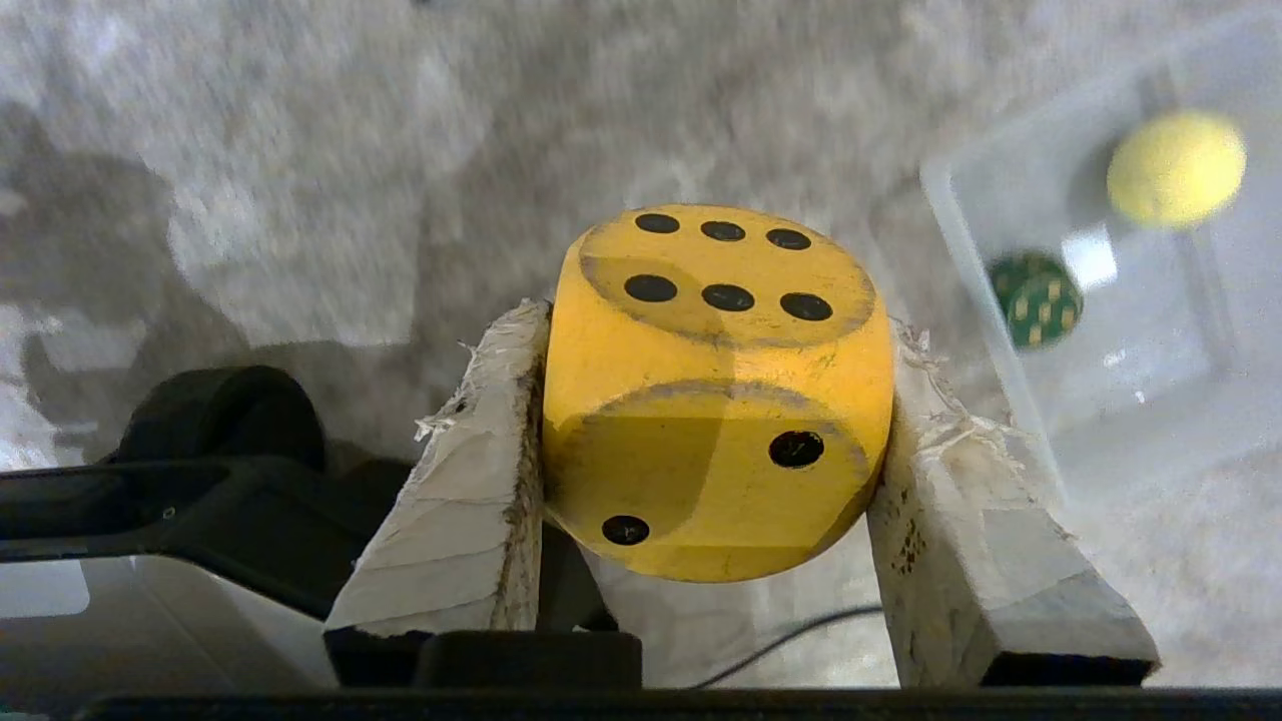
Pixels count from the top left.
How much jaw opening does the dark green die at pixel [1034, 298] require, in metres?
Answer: approximately 0.048 metres
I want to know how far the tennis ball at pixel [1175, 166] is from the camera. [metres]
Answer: approximately 0.372 metres
